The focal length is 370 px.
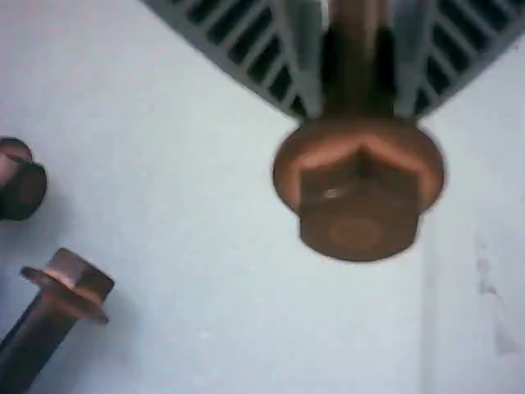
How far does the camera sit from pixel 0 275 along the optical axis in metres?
0.22
